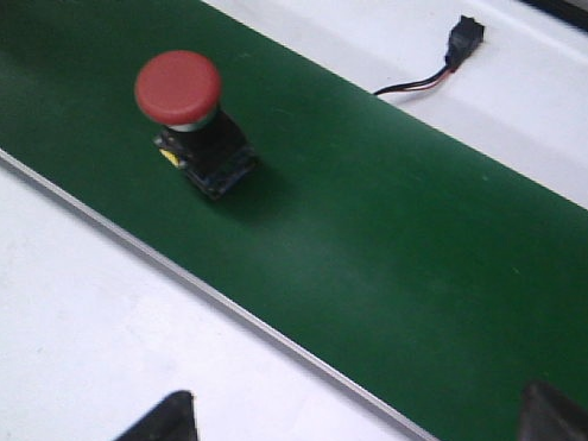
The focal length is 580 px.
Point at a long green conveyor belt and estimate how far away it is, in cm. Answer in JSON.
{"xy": [442, 278], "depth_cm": 30.3}
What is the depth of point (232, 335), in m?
0.370
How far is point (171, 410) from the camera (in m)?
0.101
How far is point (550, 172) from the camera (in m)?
0.402
